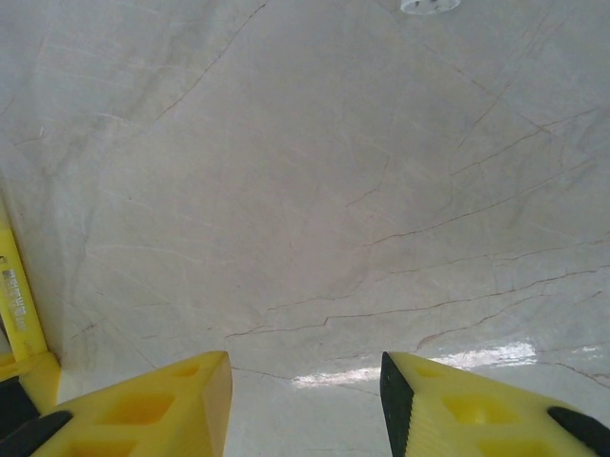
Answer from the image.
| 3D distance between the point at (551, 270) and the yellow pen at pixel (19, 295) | 0.256 m. |
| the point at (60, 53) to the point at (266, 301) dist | 0.140 m. |
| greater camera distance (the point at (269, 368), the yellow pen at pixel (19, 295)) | The yellow pen at pixel (19, 295). |
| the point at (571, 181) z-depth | 0.102 m. |
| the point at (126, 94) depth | 0.154 m. |
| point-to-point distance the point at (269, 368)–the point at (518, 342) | 0.097 m. |
